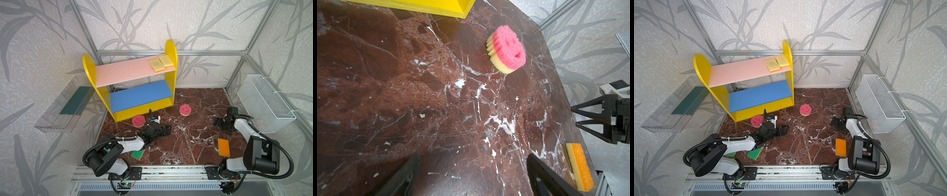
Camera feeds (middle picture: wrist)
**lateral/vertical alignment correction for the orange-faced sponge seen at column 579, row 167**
right 0.318 m, then down 0.230 m

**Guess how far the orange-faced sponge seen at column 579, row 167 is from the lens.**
0.323 m

